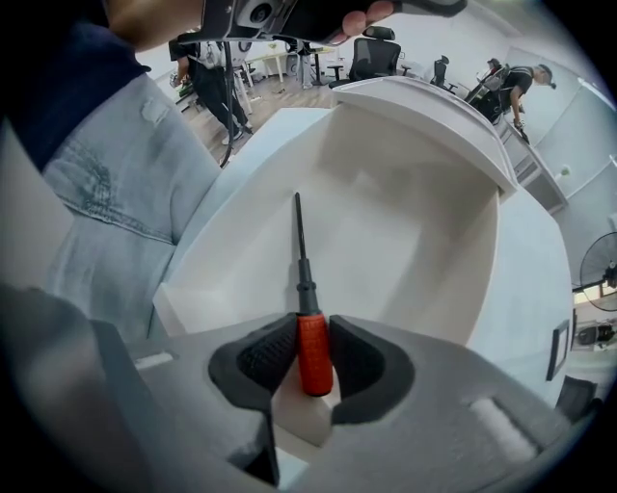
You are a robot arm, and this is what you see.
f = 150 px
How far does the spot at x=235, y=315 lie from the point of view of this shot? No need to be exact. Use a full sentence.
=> The spot at x=235, y=315 has a depth from the camera of 12 cm.
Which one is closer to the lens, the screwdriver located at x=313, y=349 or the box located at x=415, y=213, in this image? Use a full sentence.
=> Depth-wise, of the screwdriver located at x=313, y=349 and the box located at x=415, y=213, the nearer is the screwdriver.
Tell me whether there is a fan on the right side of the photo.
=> Yes, there is a fan at the right side.
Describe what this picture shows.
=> A gripper with black fingertips holds a screwdriver with a red handle over an open white drawer or box, with people and office chairs in the background.
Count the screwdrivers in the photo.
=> One screwdriver
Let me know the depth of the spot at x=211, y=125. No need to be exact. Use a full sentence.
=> From the look of it, the spot at x=211, y=125 is 151 cm from the camera.
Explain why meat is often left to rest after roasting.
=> Resting lets the juices settle back into the meat so that it stays moist when cut.
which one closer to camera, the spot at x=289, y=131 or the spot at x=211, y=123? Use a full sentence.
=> Of the spot at x=211, y=123 and the spot at x=289, y=131, the one nearer the lens is the spot at x=289, y=131.
